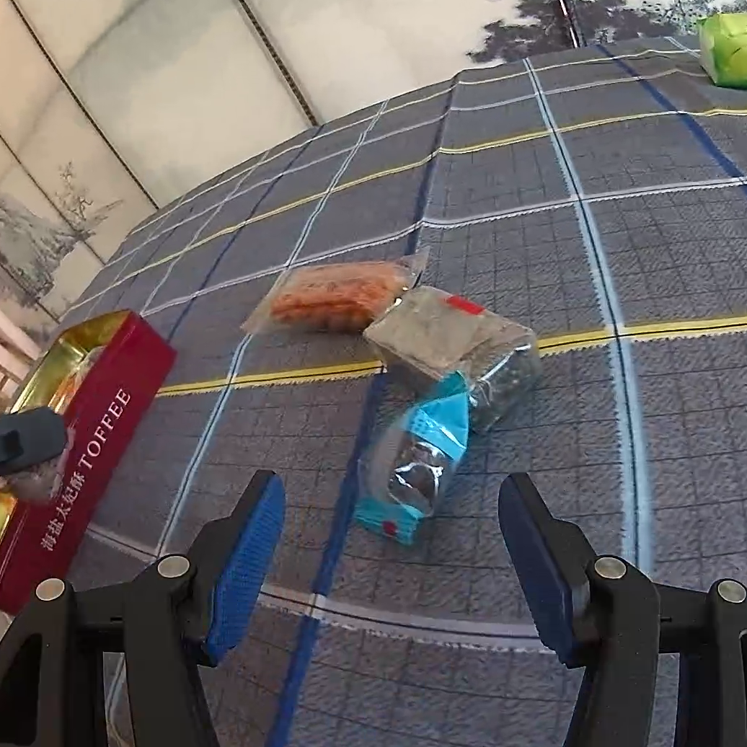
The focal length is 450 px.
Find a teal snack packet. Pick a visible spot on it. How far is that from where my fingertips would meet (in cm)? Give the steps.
Where the fingertips would meet: at (392, 487), depth ≈ 12.9 cm
Teal snack packet: at (409, 466), depth ≈ 13.2 cm
Forward = object depth − fingertip depth = 13.2 − 12.9 = 0.3 cm
Right of the fingertips ≈ 0.5 cm
Down from the fingertips ≈ -0.6 cm
Total distance = √(forward² + right² + down²) = √(0.3² + 0.5² + (-0.6)²) = 0.8 cm
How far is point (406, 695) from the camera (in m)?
0.108
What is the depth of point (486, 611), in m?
0.118
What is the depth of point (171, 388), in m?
0.281
